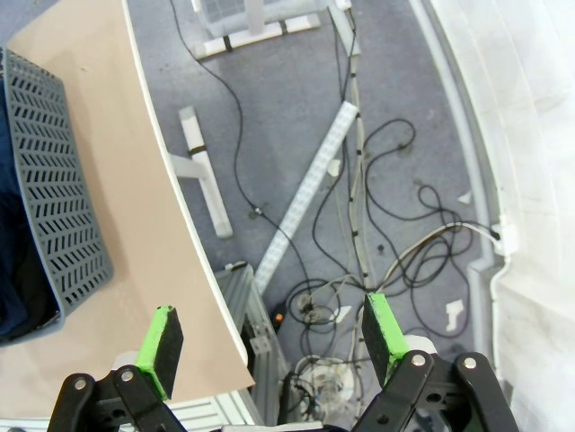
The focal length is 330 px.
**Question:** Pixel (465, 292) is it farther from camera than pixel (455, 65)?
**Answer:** Yes

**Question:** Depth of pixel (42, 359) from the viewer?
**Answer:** Roughly 14.7 inches

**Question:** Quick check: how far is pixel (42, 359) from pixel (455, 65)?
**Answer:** Roughly 61.4 inches

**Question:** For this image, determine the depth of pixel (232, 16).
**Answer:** Roughly 39.8 inches

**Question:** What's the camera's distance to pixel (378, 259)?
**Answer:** Roughly 49.6 inches

